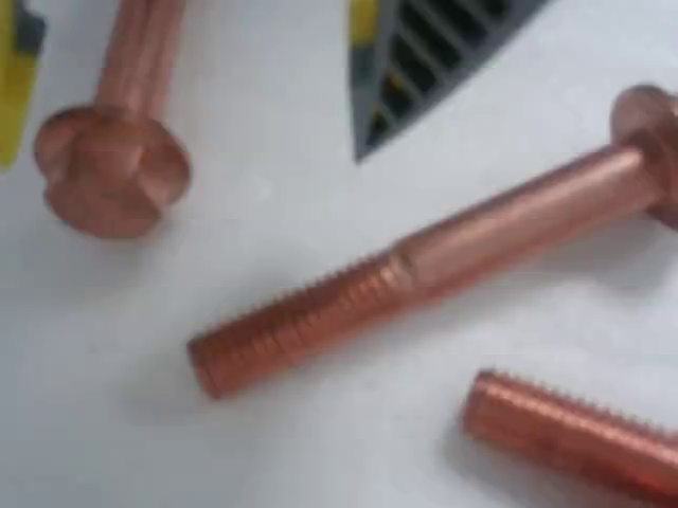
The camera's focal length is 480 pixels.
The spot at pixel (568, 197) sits 15.5 centimetres from the camera.
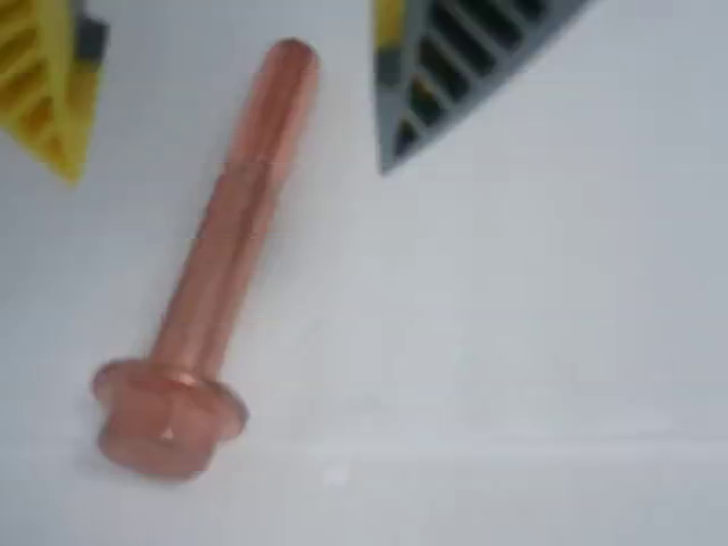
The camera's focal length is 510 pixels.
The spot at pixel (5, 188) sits 15.0 centimetres from the camera.
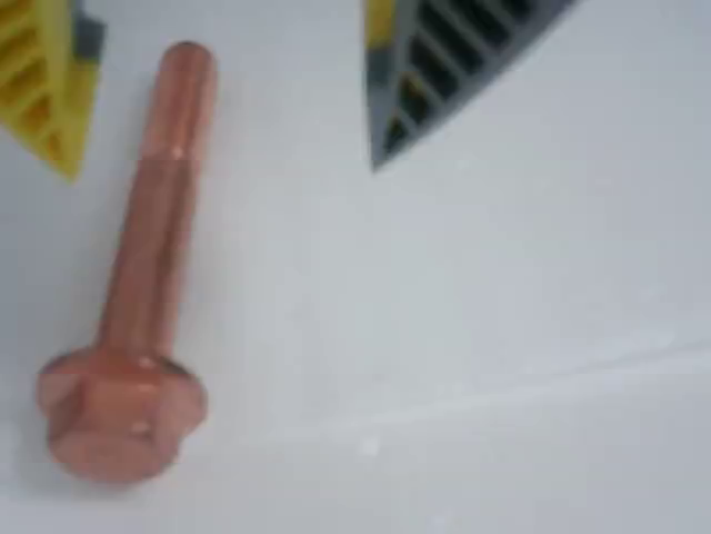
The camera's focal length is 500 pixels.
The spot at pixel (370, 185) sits 15.8 centimetres from the camera.
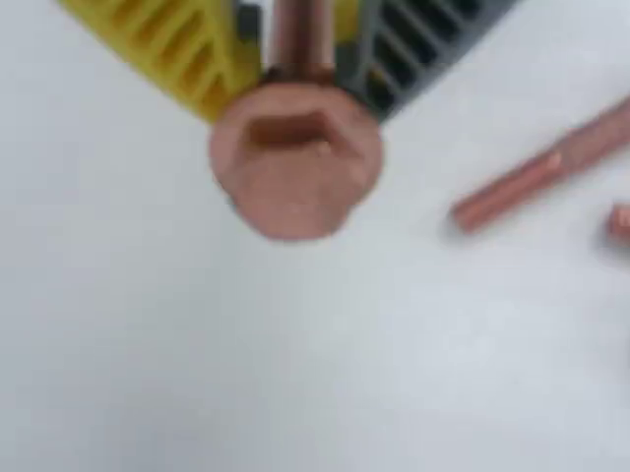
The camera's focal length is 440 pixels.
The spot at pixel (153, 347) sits 24.6 centimetres from the camera.
